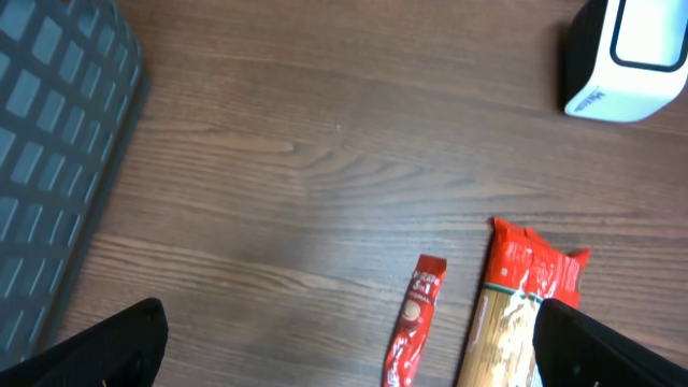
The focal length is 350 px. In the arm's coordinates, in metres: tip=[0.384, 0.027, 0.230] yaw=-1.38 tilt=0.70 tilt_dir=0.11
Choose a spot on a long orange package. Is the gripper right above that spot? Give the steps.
Long orange package: at (533, 273)
Spot straight below the gripper: (327, 292)
Gap right in the picture ≈ 0.184 m
Gap up in the picture ≈ 0.018 m
Picture right, in the arm's axes = (cos(yaw), sin(yaw)) = (cos(-1.38), sin(-1.38)) = (0.190, -0.982)
Picture up, in the arm's axes = (-sin(yaw), cos(yaw)) = (0.982, 0.190)
Move = gap right × picture right + gap up × picture up = 0.184 × (0.190, -0.982) + 0.018 × (0.982, 0.190) = (0.053, -0.177) m
Goal = tip + move = (0.384, 0.027) + (0.053, -0.177) = (0.437, -0.150) m
Distance to move = √(0.053² + (-0.177)²) = 0.185 m
Lined up (within 0.02 m)? 0.185 ≥ 0.02, so no
